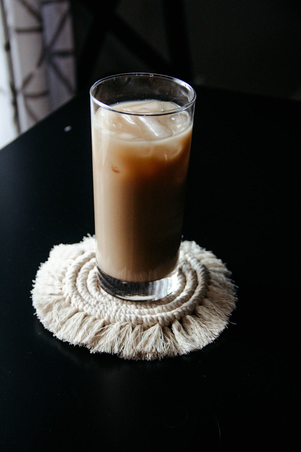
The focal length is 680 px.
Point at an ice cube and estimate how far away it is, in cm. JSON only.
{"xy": [155, 127], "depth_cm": 44.9}
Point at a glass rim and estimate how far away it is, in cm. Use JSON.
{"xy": [145, 75], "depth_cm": 50.5}
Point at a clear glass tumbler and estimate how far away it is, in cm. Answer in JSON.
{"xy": [139, 181], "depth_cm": 45.7}
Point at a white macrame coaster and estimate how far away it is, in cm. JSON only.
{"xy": [132, 319], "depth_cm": 47.5}
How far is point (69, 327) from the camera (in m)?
0.468
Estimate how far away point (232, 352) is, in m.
0.464
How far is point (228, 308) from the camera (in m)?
0.496
